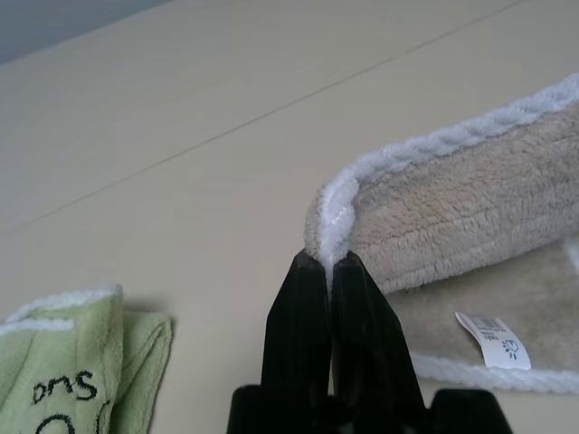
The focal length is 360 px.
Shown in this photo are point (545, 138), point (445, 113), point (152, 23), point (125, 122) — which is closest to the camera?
point (545, 138)

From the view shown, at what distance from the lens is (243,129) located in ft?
1.251

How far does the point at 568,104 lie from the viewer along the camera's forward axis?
0.426 feet

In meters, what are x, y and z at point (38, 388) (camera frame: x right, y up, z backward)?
(-0.126, -0.082, -0.177)

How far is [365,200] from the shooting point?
0.411ft

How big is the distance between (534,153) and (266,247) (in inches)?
7.29

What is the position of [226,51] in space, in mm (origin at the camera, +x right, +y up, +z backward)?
(-94, 251, -516)

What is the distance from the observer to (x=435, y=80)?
368 millimetres

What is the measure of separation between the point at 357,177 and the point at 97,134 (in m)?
0.430

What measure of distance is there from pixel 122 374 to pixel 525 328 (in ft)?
0.736

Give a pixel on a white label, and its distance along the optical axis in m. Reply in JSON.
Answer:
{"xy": [494, 339], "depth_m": 0.178}

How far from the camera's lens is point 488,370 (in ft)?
0.572

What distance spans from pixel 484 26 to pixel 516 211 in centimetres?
38.6

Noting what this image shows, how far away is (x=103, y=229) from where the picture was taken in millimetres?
326

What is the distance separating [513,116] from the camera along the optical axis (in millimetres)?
129

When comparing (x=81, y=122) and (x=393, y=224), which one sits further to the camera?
(x=81, y=122)

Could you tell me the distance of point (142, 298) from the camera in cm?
26.7

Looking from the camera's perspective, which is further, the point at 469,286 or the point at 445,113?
the point at 445,113
